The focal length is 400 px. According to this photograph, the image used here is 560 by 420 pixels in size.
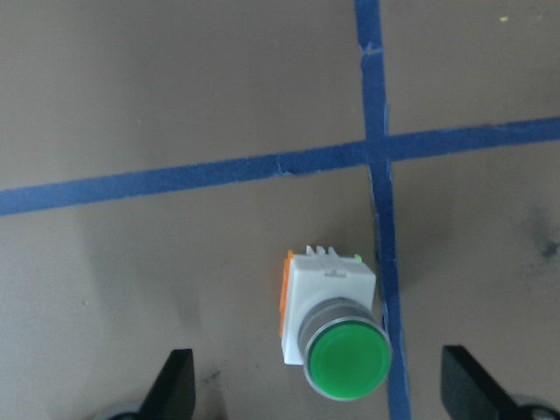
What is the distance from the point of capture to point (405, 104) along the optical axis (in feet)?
0.56

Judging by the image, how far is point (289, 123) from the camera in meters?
0.17

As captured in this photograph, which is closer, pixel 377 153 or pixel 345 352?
pixel 345 352

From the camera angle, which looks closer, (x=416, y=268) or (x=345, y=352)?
(x=345, y=352)

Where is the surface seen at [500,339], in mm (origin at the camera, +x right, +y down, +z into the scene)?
(105, 64, 196)

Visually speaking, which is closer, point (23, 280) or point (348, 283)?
point (348, 283)

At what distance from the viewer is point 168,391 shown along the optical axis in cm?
11.6

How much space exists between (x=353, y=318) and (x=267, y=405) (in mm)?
96

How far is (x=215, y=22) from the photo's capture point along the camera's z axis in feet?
0.51

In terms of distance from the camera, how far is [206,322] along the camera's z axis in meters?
0.18

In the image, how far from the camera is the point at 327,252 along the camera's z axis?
0.18 m

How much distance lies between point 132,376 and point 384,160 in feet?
0.48

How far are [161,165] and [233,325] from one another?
77mm

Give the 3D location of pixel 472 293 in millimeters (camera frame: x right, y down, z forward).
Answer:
(88, 40, 190)

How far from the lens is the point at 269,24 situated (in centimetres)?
15.8

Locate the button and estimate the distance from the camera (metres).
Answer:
[338,328], 0.119 metres

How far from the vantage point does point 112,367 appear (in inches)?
7.03

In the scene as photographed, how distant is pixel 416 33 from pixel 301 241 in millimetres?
98
